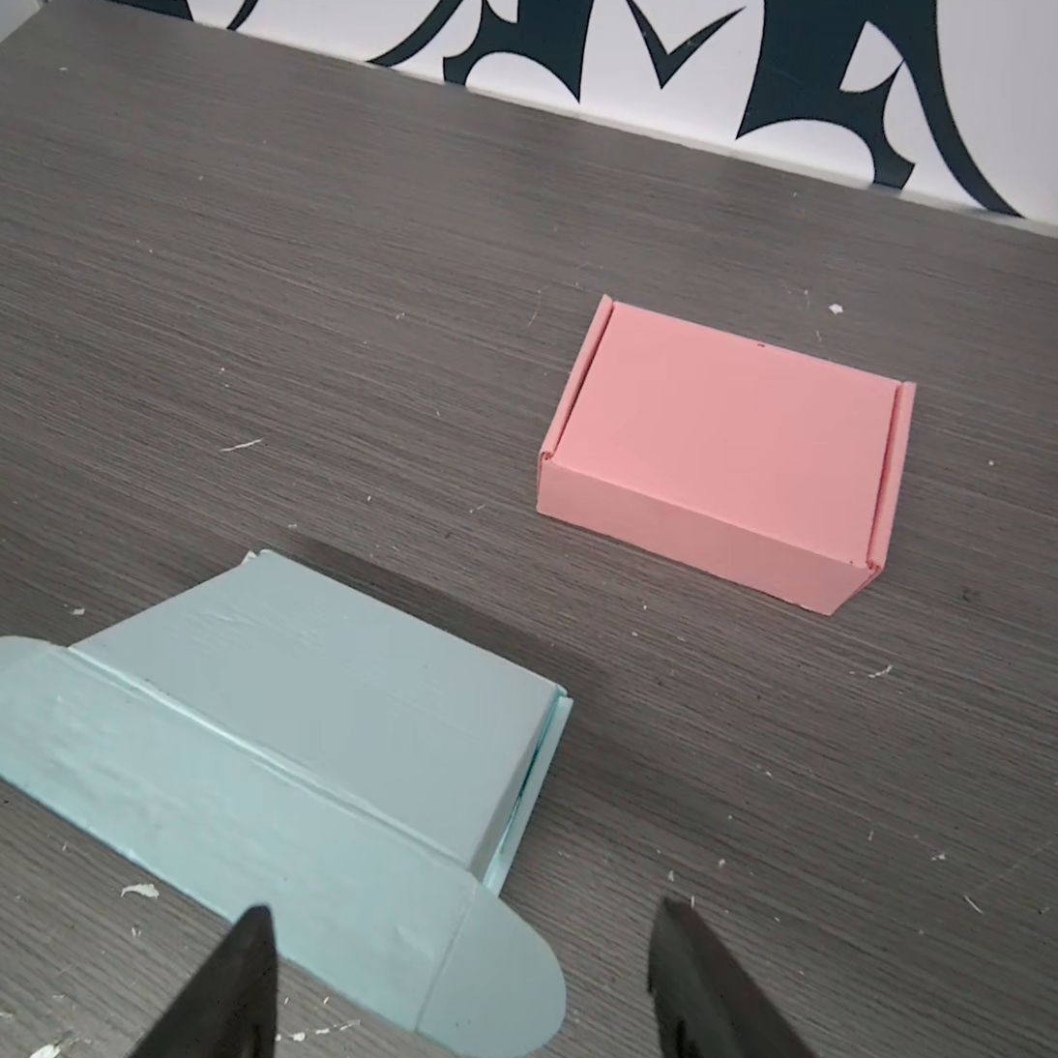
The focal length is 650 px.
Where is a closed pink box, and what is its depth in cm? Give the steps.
Pixel: (717, 450)
Opposite edges: (557, 410), (895, 507)
Size in the image = √((895 - 557)² + (507 - 410)²) = 352 px
Physical size ≈ 15.3 cm
Distance from the camera = focal length × physical size / size in the image = 650 × 15.3 / 352 = 28.3 cm
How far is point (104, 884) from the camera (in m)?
0.280
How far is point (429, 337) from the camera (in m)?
0.403
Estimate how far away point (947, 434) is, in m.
0.346
